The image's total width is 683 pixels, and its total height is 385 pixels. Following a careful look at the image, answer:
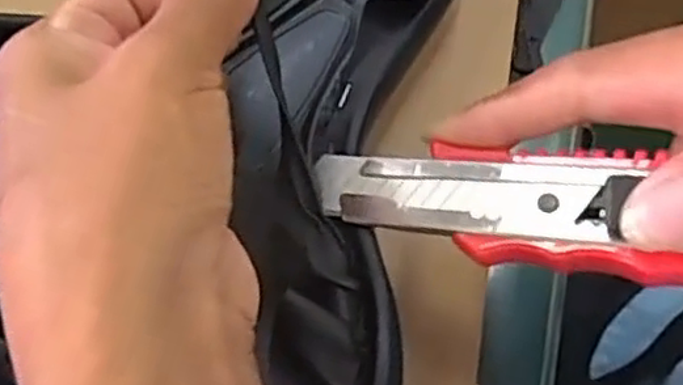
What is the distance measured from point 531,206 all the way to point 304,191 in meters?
0.060

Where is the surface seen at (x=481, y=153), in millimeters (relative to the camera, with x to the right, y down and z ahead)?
(36, -10, 215)

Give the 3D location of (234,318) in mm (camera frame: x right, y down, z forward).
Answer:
(-23, 26, 175)

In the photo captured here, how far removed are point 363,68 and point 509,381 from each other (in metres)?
0.114

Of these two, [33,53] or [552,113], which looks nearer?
[33,53]

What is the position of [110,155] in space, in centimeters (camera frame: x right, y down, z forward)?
(-4.3, -0.7, 15.2)

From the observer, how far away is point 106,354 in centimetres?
14.7

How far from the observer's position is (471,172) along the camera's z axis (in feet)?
0.701

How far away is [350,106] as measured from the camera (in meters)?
0.256

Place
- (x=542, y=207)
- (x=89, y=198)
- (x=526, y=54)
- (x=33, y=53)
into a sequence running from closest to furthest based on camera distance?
(x=89, y=198) → (x=33, y=53) → (x=542, y=207) → (x=526, y=54)

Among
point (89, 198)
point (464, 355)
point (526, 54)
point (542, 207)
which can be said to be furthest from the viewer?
point (526, 54)

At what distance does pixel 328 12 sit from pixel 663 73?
0.396 ft

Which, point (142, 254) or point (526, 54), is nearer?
point (142, 254)

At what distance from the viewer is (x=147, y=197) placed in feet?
0.506

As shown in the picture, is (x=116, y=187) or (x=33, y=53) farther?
(x=33, y=53)

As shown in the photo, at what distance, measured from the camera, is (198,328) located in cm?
16.4

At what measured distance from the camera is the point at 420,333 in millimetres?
268

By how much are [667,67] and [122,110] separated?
121 millimetres

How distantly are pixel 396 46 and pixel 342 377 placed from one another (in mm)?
113

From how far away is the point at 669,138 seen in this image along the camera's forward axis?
20.2cm

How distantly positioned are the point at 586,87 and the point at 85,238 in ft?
0.394

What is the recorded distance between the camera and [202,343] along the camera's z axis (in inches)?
6.48

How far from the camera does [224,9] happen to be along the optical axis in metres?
0.189
